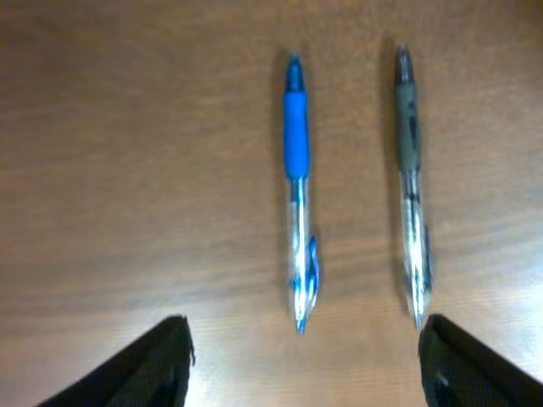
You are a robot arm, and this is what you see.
Right now, the blue pen at <304, 273> is 4.2 inches from the gripper tips.
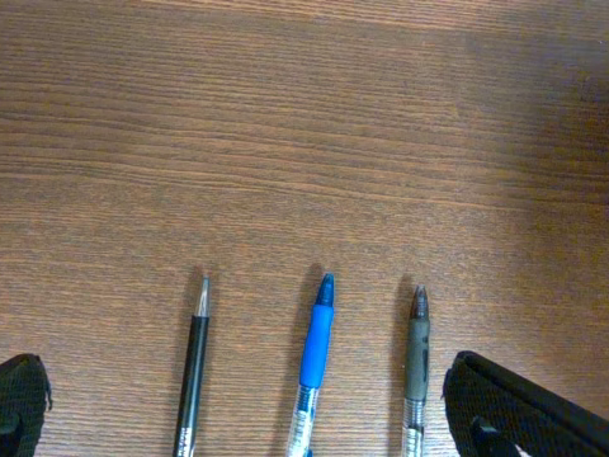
Right now, the blue pen at <316, 349> is 4.7 inches from the gripper tips.
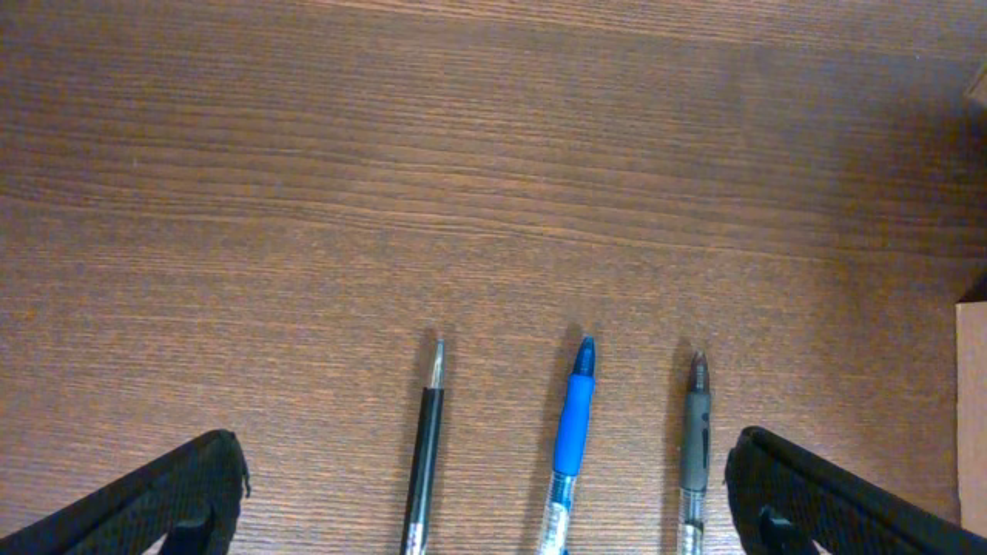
Right now, the blue pen at <574, 423> is 4.7 inches from the gripper tips.
